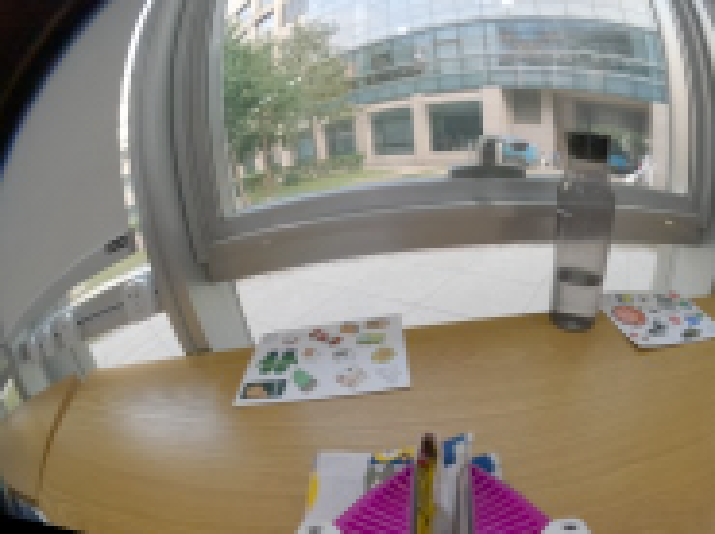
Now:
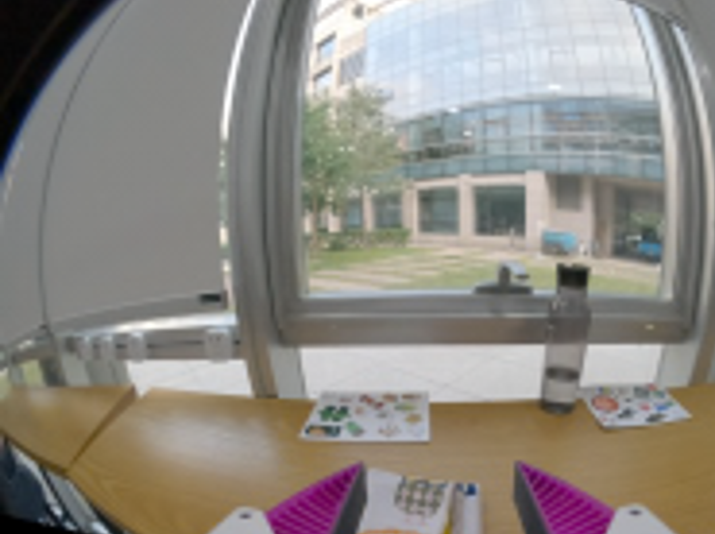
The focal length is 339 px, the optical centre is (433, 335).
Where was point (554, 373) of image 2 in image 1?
[569, 277]
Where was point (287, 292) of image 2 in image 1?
[208, 215]
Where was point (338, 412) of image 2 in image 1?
[281, 358]
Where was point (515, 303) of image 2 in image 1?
[505, 189]
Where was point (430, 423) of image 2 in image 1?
[408, 359]
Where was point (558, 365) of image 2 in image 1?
[573, 267]
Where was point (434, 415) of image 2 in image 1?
[412, 347]
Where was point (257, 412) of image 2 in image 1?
[185, 378]
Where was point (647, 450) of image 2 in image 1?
[694, 377]
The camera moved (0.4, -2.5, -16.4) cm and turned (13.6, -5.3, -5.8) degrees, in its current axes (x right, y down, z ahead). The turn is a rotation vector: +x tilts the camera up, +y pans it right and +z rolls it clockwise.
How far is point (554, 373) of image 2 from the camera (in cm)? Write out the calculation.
In image 1: (569, 277)
Lens distortion: too large to triangulate
Estimated depth ≈ 54.1 cm
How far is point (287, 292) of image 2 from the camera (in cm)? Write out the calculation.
In image 1: (208, 215)
Lens distortion: too large to triangulate
Estimated depth ≈ 62.1 cm
